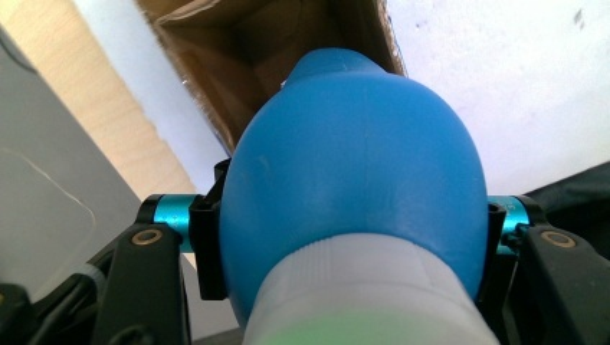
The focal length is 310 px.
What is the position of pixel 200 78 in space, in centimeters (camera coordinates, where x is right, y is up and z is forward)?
(-5.3, 4.8, 15.9)

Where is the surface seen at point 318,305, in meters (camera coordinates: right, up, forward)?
(0.002, -0.021, 0.049)

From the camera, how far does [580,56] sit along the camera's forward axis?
0.974 feet

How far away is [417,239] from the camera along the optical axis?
6.4 cm

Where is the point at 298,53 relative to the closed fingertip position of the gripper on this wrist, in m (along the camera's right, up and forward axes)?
(-0.016, 0.119, 0.180)

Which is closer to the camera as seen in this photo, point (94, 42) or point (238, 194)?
point (238, 194)

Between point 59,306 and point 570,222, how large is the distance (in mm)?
568

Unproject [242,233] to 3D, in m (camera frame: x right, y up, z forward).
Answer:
(-0.014, -0.014, 0.071)

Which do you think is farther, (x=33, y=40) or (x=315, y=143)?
(x=33, y=40)

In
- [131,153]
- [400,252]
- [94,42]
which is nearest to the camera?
[400,252]

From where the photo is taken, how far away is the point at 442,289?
5.3 centimetres

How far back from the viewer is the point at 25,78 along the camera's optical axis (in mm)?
323

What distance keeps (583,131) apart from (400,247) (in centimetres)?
38.6

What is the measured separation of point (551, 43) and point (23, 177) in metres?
0.593

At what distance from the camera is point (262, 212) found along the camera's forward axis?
6.9cm

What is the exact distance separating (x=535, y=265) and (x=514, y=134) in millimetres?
318

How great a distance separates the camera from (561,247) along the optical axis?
0.069 m

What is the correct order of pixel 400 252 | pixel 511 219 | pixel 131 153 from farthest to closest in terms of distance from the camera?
pixel 131 153 > pixel 511 219 > pixel 400 252

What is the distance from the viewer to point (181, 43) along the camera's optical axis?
15.3 cm

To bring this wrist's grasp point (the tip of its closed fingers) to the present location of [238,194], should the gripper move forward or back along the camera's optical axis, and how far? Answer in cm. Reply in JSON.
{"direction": "back", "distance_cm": 4.0}

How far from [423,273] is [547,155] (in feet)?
1.222

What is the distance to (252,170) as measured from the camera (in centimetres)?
7.2

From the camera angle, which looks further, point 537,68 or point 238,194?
point 537,68

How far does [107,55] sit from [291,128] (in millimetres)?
317

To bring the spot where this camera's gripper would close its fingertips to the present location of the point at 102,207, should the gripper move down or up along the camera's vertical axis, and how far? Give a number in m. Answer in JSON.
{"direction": "down", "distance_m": 0.038}

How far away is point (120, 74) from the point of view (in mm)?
309

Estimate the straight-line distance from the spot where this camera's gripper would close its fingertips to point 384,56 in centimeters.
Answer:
8.4
